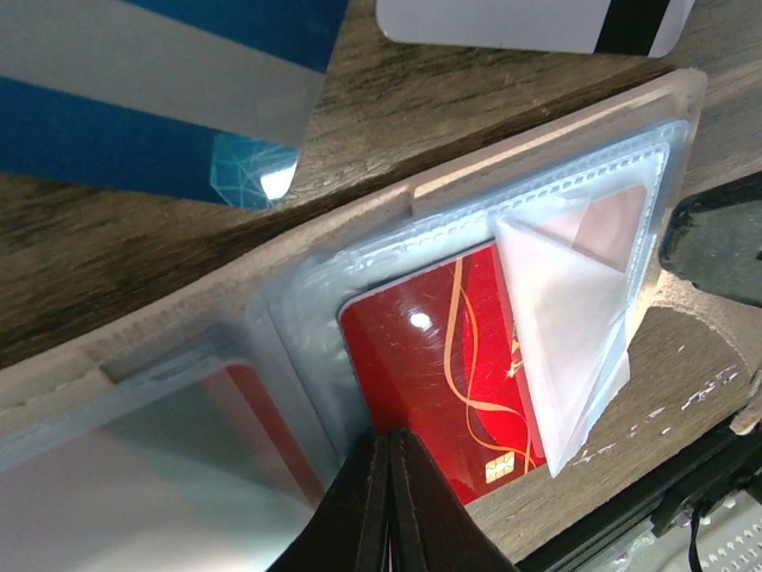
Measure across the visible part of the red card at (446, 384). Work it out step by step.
True size: about 3.1 cm
Edges: (370, 410), (520, 359)
Apparent size = sqrt((520 - 370)^2 + (410 - 359)^2) = 158 px
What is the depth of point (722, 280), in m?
0.083
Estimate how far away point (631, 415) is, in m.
0.178
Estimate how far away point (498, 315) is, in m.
0.080
